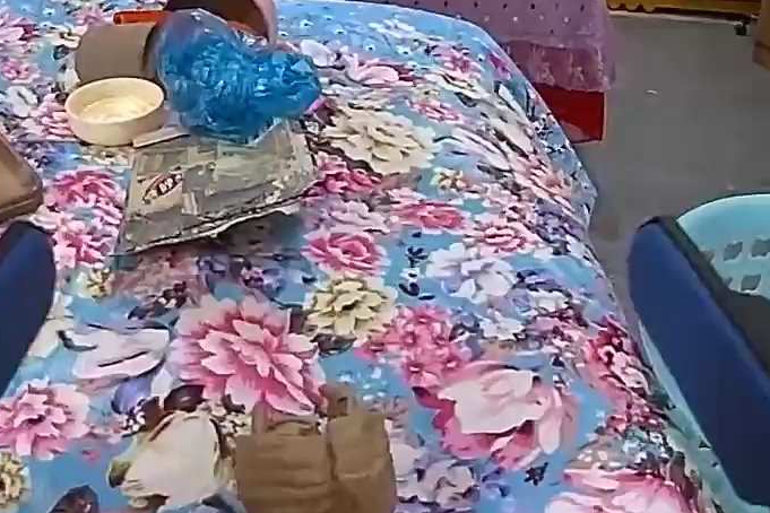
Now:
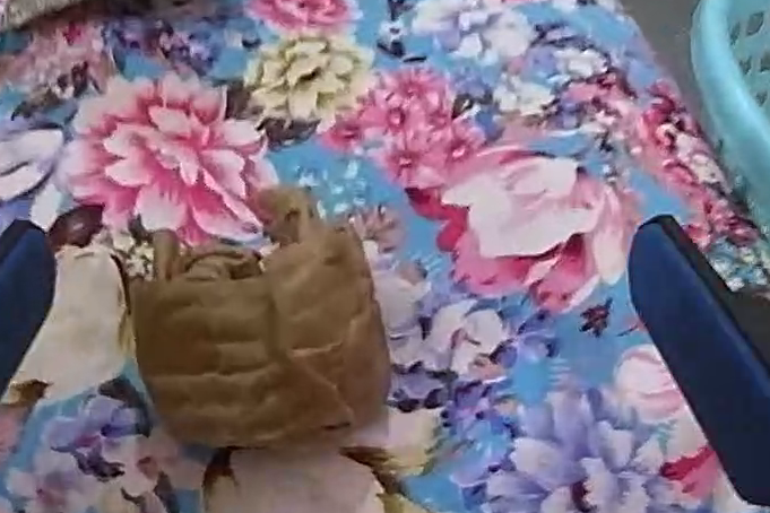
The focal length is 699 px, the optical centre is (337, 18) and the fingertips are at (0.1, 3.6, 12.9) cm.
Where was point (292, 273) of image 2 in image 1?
[342, 433]
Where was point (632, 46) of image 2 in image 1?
[591, 288]
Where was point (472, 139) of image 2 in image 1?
[462, 356]
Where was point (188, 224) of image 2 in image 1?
[262, 402]
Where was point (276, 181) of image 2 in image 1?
[324, 377]
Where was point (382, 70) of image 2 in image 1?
[402, 305]
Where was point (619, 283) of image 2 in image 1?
[553, 453]
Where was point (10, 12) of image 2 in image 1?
[126, 239]
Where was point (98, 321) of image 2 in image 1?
[200, 460]
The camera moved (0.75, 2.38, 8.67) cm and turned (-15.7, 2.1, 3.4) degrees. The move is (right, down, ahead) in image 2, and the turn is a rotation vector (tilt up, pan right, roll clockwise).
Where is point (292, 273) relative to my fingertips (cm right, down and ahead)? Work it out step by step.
Match in image 1: (342, 433)
Lens distortion: too large to triangulate
Depth by eye ≈ 11.3 cm
Right of the camera ≈ -0.8 cm
Down from the camera ≈ 4.3 cm
Offset = (right, down, depth) - fingertips = (-0.8, 4.3, 11.3) - (0.1, 3.6, 12.9) = (-0.9, 0.7, -1.6) cm
Between the fingers? yes
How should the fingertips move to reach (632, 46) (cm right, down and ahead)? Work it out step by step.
Match in image 1: (591, 288)
Lens distortion: too large to triangulate
Depth by eye ≈ 22.5 cm
Right of the camera ≈ 10.1 cm
Down from the camera ≈ 1.0 cm
Offset = (right, down, depth) - fingertips = (10.1, 1.0, 22.5) - (0.1, 3.6, 12.9) = (10.0, -2.6, 9.6) cm
Between the fingers? no
